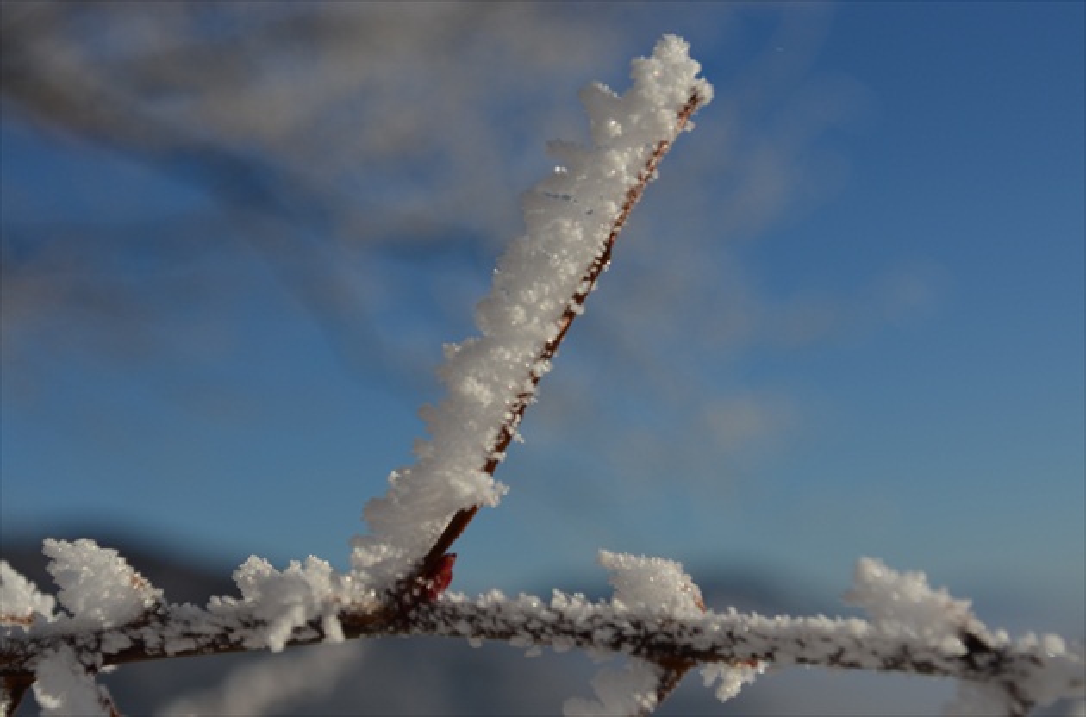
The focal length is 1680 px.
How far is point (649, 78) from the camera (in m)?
0.160
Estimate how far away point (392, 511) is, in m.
0.163
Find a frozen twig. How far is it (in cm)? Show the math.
Position in the image: (524, 321)
Opposite edges: (385, 585), (680, 42)
Size in the image = sqrt((680 - 385)**2 + (585 - 42)**2) = 618 px
Real size ~ 5.9 cm
Distance = focal length * real size / size in the image = 1680 * 5.9 / 618 = 16.0 cm
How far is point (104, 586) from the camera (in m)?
0.174
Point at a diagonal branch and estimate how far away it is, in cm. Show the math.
Position in the image: (554, 343)
Opposite edges: (423, 581), (695, 92)
Size in the image = sqrt((695 - 423)**2 + (581 - 92)**2) = 560 px
Real size ~ 5.4 cm
Distance = focal length * real size / size in the image = 1680 * 5.4 / 560 = 16.2 cm
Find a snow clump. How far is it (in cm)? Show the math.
Position in the image: (99, 585)
Opposite edges: (42, 548), (145, 612)
Size in the image = sqrt((145 - 42)**2 + (612 - 548)**2) = 121 px
Real size ~ 1.3 cm
Distance = focal length * real size / size in the image = 1680 * 1.3 / 121 = 18.0 cm
